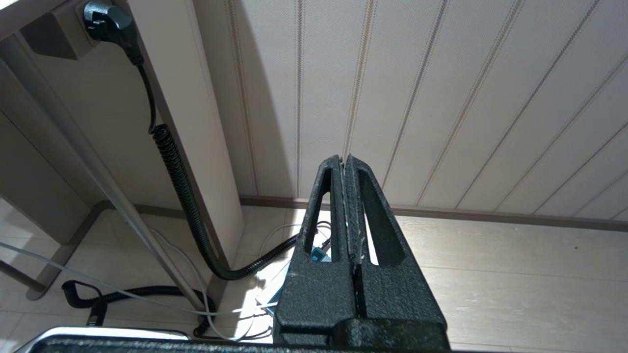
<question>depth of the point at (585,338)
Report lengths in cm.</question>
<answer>75.8 cm, roughly.</answer>
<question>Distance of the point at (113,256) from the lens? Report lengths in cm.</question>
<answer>The camera is 89.3 cm from the point at (113,256).</answer>
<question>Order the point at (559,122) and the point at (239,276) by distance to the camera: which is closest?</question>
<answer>Pretty sure it's the point at (559,122).</answer>
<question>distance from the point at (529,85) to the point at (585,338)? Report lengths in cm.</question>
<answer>Approximately 65.1 cm.</answer>
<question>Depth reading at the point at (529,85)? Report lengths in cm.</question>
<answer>Depth: 57.1 cm.</answer>
